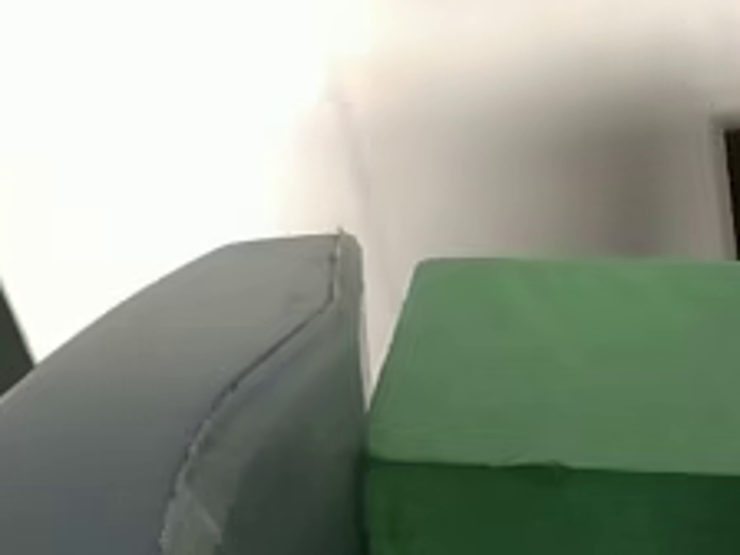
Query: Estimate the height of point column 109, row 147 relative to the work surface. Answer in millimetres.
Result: 0 mm.
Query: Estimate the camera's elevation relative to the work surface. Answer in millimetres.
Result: 274 mm.
